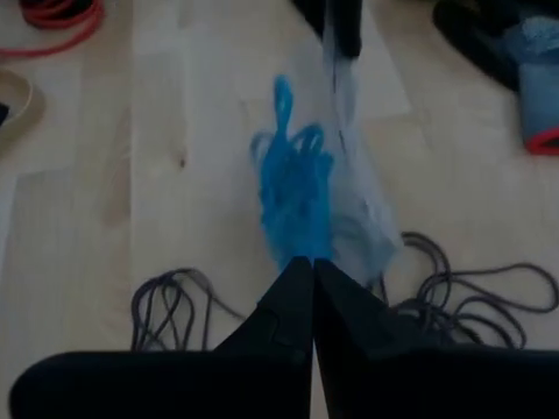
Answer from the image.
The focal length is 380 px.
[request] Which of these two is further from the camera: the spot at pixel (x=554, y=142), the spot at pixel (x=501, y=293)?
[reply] The spot at pixel (x=554, y=142) is the more distant one.
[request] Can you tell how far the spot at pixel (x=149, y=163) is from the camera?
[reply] Roughly 276 millimetres from the viewpoint.
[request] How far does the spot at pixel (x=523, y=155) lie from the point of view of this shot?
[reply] Depth: 270 millimetres.
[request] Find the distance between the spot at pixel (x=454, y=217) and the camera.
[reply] Depth: 250 millimetres.
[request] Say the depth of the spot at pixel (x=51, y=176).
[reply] About 273 millimetres from the camera.
